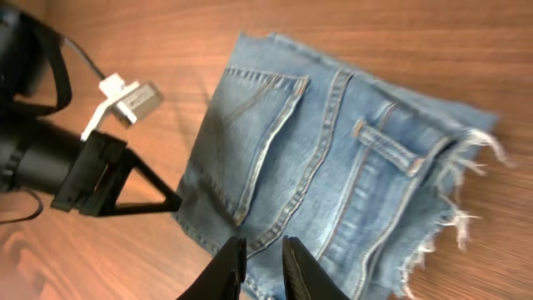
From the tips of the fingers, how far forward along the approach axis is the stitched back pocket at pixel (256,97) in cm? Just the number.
21.6
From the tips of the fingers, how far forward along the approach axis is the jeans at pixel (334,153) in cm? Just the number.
13.9
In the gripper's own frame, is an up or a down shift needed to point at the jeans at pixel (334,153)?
down
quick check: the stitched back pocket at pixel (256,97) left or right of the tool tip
left
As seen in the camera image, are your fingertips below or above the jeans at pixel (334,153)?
below
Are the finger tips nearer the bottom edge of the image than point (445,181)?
yes
